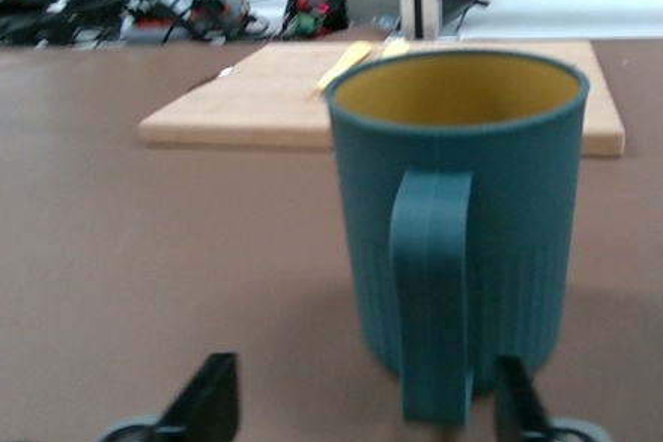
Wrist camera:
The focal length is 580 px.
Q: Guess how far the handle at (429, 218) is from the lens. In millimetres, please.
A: Somewhere near 141 mm.
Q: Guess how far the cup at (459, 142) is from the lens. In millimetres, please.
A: Somewhere near 148 mm.
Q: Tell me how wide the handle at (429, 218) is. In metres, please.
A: I'd put it at 0.017 m.
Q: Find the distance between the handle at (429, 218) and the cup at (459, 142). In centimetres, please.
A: Roughly 2.1 cm in a straight line.
